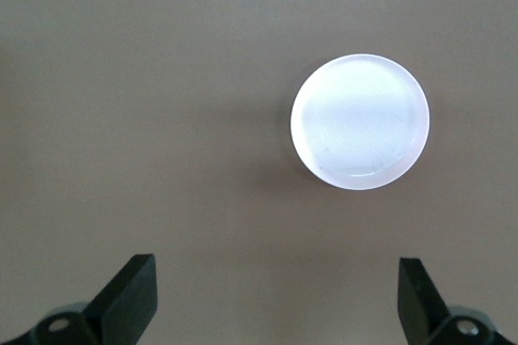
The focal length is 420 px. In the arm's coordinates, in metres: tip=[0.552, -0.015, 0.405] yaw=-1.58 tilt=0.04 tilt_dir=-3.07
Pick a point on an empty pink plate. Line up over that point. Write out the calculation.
Empty pink plate: at (359, 123)
Going straight down, the gripper lands at: (296, 115)
Error right in the image ≈ 0.086 m
Error up in the image ≈ -0.013 m
Image right, in the arm's axes = (cos(yaw), sin(yaw)) = (cos(-1.58), sin(-1.58)) = (-0.009, -1.000)
Image up, in the arm's axes = (-sin(yaw), cos(yaw)) = (1.000, -0.009)
Move = error right * image right + error up * image up = 0.086 * (-0.009, -1.000) + (-0.013) * (1.000, -0.009) = (-0.014, -0.086) m
Target = tip + move = (0.552, -0.015) + (-0.014, -0.086) = (0.538, -0.101) m
Length of the move = sqrt((-0.014)^2 + (-0.086)^2) = 0.087 m
Already lined up (within 0.02 m)? 0.087 >= 0.02, so no
